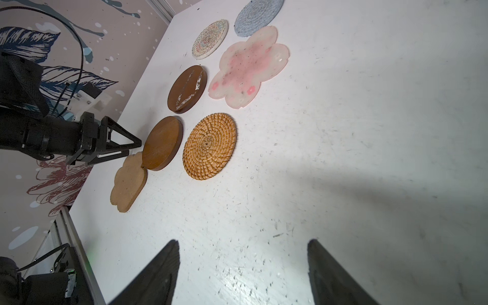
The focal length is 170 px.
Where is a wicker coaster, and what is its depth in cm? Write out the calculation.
Pixel: (211, 142)
Endpoints: (193, 178), (226, 113)
Apparent size = sqrt((226 - 193)**2 + (178 - 113)**2) = 73 px
Actual size ~ 10.7 cm
Depth = focal length * actual size / apparent size = 170 * 10.7 / 73 = 24.9 cm
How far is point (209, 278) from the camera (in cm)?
19.5
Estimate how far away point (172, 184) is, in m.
0.290
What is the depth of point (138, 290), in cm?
6.2
